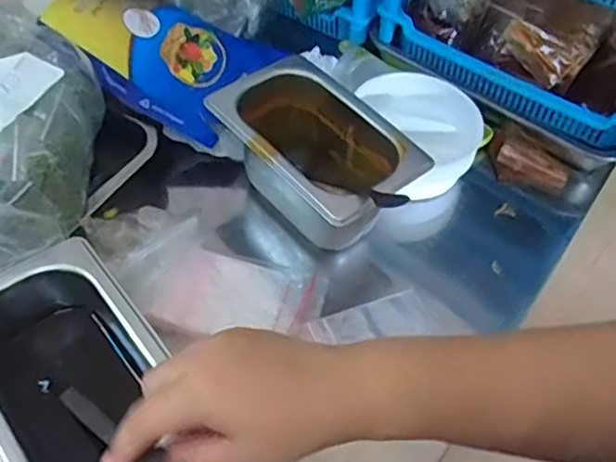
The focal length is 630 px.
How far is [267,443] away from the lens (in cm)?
30.3

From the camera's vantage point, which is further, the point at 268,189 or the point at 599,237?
the point at 599,237

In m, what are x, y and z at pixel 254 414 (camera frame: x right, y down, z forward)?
(-0.026, 0.089, 0.303)

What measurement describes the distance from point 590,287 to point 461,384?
734mm

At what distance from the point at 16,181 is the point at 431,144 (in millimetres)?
380

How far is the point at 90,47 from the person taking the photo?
0.56 m

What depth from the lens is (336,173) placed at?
0.59 meters

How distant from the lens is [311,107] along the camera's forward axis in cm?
58.0

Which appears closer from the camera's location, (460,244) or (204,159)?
(204,159)

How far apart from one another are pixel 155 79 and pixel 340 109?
182mm

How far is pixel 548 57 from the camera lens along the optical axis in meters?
0.61

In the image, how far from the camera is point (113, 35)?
0.57 metres

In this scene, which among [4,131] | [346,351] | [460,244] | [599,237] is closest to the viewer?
[346,351]

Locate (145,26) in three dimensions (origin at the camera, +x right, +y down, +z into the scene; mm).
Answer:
(-153, -193, 590)

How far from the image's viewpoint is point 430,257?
890 mm

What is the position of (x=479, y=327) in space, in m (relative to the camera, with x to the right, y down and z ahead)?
(0.257, 0.145, 0.939)

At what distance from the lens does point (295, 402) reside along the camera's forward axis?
30.9 cm

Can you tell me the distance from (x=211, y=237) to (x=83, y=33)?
245 mm

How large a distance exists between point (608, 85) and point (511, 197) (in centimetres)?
15.5

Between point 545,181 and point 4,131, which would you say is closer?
point 4,131

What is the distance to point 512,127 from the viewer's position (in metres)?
0.65

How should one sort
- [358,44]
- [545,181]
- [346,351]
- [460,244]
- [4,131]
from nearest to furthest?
[346,351] → [4,131] → [545,181] → [358,44] → [460,244]

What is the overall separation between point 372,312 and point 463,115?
22.2cm
